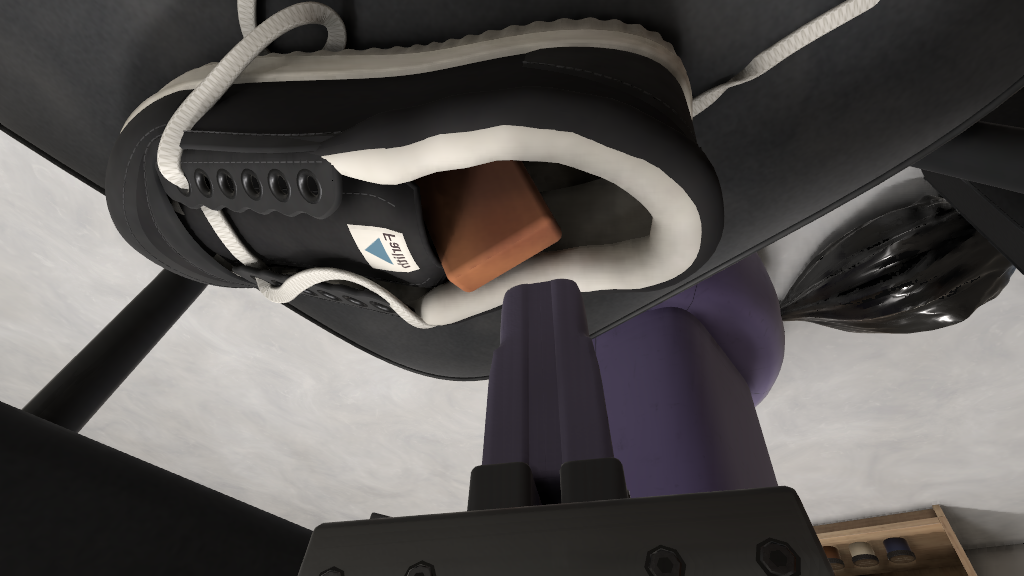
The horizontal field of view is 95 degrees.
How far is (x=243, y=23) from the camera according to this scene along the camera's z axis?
0.198 m

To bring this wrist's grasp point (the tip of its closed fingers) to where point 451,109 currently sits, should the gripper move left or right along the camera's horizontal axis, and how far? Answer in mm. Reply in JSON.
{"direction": "left", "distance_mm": 25}

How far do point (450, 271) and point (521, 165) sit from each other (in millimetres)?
43

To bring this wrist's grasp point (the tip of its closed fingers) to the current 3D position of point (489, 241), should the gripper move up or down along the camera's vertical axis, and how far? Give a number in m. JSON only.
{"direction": "up", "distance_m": 0.019}

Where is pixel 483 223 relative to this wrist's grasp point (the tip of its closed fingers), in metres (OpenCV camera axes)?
(-0.018, -0.026, 0.026)

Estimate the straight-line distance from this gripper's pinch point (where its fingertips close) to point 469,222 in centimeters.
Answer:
4.5

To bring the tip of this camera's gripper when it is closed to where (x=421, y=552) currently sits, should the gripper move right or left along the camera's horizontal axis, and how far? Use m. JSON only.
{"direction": "left", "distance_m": 0.021}

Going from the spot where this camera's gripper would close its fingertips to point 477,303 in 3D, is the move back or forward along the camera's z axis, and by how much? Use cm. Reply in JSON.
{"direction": "forward", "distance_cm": 3.9}

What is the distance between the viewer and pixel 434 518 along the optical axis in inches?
2.71

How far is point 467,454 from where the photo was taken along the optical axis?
4.479 feet

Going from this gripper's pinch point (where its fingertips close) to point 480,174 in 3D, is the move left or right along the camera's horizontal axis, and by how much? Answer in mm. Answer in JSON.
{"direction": "left", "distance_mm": 20}

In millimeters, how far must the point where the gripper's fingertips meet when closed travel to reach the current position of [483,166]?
60

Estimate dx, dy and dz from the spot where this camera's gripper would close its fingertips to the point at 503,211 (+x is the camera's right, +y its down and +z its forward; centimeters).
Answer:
(-1.2, -2.9, 2.4)

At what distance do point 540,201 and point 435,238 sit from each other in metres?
0.038

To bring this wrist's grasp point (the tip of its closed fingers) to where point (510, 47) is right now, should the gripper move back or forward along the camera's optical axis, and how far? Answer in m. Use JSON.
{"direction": "forward", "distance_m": 0.034}

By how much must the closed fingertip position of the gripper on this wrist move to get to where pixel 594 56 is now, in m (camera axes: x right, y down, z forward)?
(0.018, -0.079, 0.023)

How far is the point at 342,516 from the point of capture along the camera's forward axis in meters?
1.804

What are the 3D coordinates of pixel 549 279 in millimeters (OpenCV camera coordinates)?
(13, -3, 163)

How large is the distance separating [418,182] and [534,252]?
0.051 m

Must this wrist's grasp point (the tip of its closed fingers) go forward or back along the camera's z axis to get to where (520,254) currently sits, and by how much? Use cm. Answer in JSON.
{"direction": "forward", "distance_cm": 2.7}
